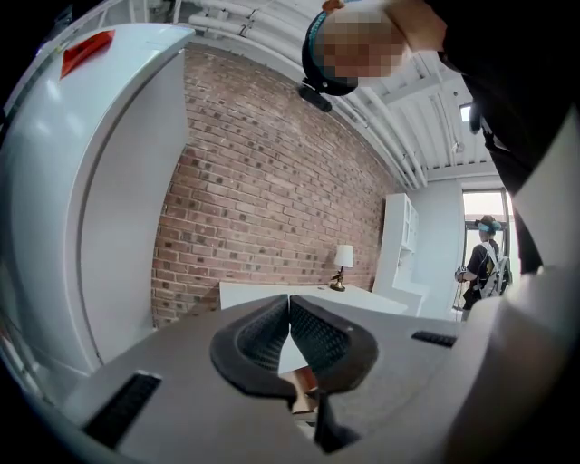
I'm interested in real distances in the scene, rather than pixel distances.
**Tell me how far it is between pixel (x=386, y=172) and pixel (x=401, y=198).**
About 0.629 metres.

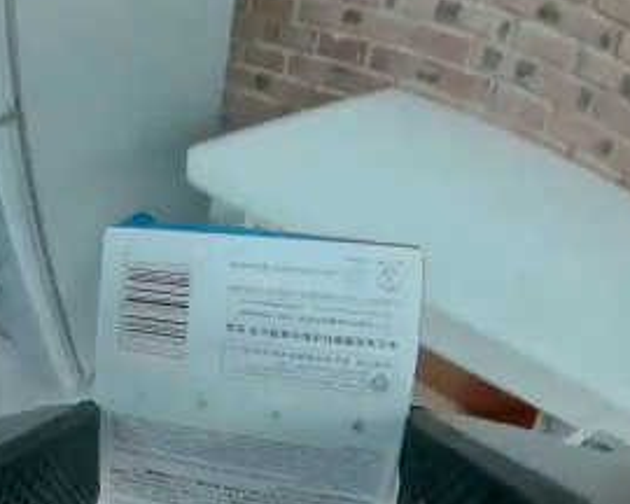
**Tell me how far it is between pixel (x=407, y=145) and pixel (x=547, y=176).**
About 0.241 metres.

